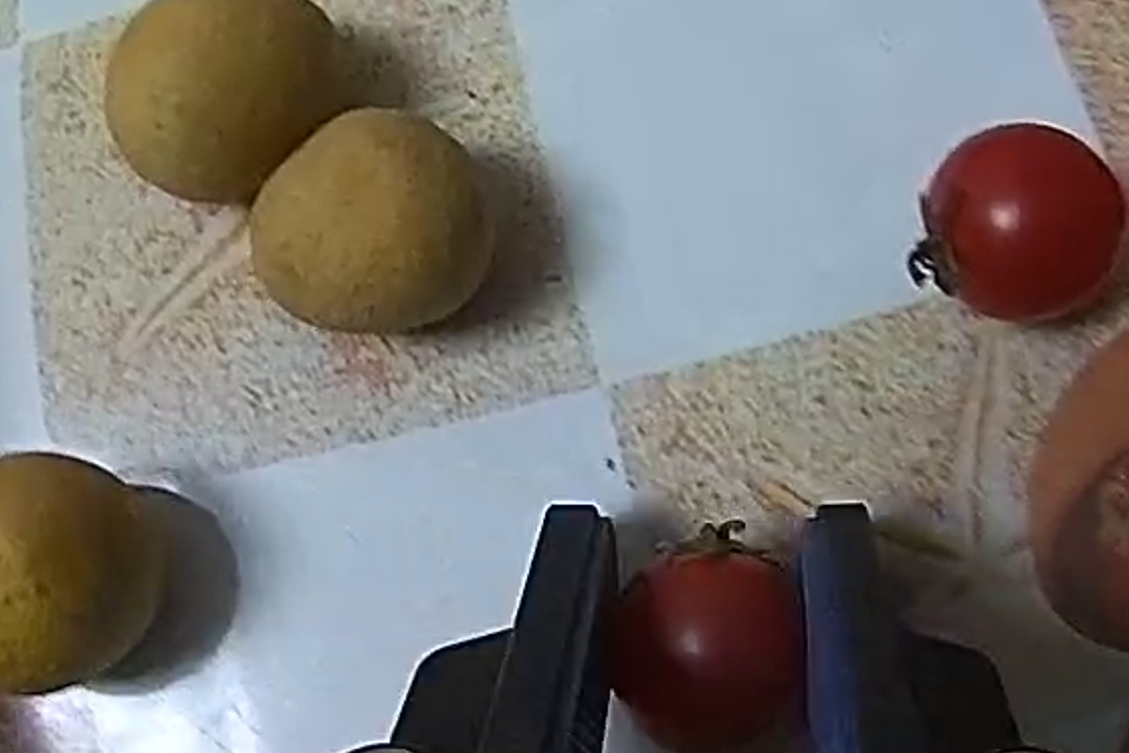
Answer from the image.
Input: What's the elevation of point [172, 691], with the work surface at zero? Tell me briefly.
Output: Measured up from the work surface, point [172, 691] is at 0.0 centimeters.
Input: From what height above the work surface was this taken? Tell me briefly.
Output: The lens's height over the work surface is 13.4 centimeters.
